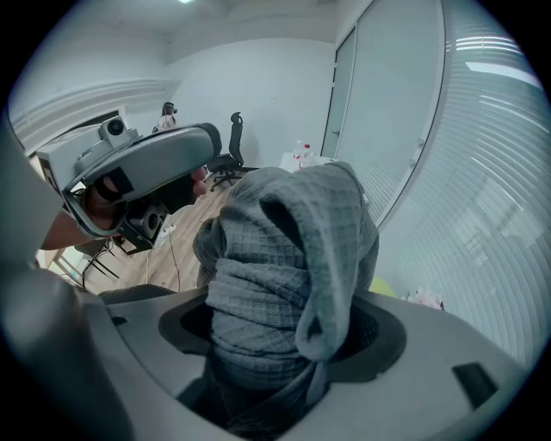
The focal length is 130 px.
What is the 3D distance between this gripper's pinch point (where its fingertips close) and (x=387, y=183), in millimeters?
803

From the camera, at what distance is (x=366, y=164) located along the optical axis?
774mm

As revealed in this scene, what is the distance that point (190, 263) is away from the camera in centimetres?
118.1

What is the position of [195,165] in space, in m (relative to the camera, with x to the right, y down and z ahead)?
(-0.049, -0.034, 0.069)

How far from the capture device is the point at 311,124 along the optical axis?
1.911m

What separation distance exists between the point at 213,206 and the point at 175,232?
0.660m

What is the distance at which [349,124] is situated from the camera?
0.984 metres

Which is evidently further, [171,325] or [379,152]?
[379,152]

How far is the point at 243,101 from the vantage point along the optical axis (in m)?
1.753

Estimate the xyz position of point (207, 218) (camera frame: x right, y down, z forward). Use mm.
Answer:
(-946, -34, 1662)

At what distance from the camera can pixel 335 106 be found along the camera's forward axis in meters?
1.382

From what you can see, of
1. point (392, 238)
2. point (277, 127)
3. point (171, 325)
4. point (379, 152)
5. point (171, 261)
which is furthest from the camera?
point (277, 127)

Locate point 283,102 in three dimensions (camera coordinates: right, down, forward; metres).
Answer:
(0.125, -1.970, 1.716)

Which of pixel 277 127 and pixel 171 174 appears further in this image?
pixel 277 127

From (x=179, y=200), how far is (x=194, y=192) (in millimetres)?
24

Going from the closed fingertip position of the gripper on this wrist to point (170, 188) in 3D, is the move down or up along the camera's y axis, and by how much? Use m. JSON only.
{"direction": "up", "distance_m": 0.087}

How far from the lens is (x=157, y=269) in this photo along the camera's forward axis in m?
1.080

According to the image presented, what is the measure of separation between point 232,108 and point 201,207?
6.066 ft

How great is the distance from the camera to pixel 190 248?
131.1cm

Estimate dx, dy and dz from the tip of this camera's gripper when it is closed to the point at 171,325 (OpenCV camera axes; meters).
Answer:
(-0.048, 0.002, -0.060)

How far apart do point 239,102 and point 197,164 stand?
2.718 m

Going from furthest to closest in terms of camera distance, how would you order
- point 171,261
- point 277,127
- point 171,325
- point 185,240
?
point 277,127 → point 185,240 → point 171,261 → point 171,325

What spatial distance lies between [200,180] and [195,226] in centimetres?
173.6

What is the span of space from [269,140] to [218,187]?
1284 mm

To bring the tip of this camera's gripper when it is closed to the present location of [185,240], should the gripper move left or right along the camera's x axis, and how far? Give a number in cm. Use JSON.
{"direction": "left", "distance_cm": 108.7}

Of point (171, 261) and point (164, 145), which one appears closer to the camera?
point (164, 145)

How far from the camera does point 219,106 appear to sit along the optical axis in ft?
5.975
